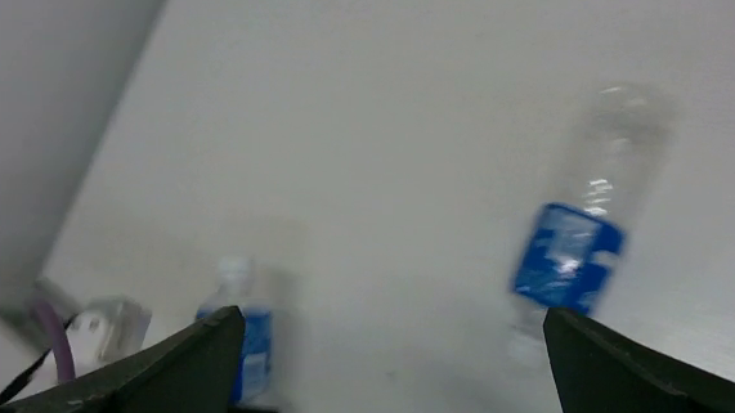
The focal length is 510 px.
Please find the distance between the blue-capped bottle at column 614, row 157 and the gripper's fingertips.
(1) 31.5 centimetres
(2) 14.4 centimetres
Answer:
(1)
